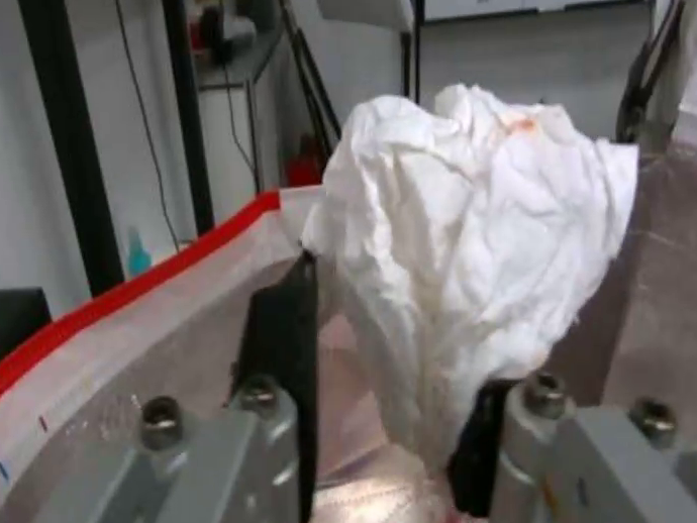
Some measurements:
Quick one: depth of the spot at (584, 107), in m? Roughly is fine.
2.81
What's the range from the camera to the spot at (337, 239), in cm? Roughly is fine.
11
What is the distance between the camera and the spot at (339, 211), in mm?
115
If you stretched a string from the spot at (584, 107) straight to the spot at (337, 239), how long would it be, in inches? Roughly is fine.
121
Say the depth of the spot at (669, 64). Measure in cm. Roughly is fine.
173
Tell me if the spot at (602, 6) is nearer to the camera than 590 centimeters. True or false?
True.
